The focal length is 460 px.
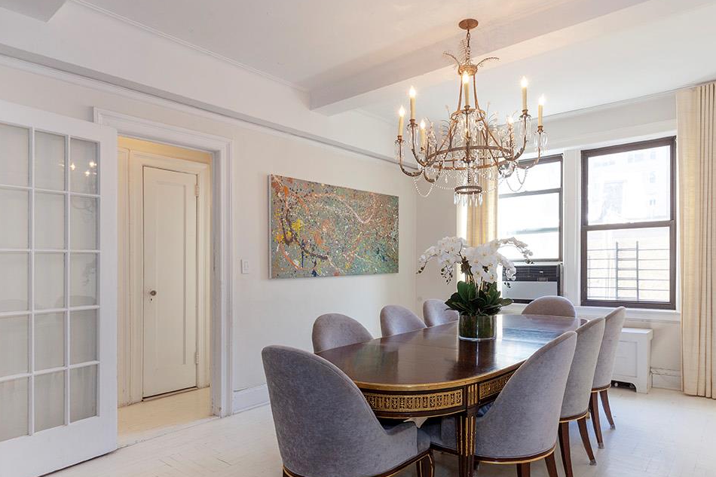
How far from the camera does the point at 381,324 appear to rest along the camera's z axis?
325cm

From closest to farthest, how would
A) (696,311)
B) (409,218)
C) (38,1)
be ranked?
(38,1)
(696,311)
(409,218)

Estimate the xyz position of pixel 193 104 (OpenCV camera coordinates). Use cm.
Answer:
(-118, -97, 362)

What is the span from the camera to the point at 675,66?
348 cm

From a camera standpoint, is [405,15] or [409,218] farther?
[409,218]

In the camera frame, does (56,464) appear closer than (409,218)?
Yes

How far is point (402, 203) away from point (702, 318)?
3.25 metres

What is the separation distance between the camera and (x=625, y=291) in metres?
4.44

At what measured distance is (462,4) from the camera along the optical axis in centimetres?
274

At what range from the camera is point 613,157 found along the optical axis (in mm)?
4600

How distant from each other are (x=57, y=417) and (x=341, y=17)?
2.94 meters

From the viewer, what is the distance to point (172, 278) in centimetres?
465

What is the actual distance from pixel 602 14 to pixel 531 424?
2.16m

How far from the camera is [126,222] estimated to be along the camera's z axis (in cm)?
436

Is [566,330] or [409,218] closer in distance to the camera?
[566,330]

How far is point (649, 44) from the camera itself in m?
3.14

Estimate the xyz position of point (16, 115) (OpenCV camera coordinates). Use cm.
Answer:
(-183, -65, 278)

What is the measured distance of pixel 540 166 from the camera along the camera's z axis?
513 cm

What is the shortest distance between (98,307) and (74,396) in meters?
0.55

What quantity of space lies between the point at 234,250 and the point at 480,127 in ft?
7.19

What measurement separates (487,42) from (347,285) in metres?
2.69

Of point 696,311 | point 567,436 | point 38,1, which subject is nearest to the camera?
point 567,436

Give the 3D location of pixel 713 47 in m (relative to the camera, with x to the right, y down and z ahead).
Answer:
(2.55, -1.37, 3.15)
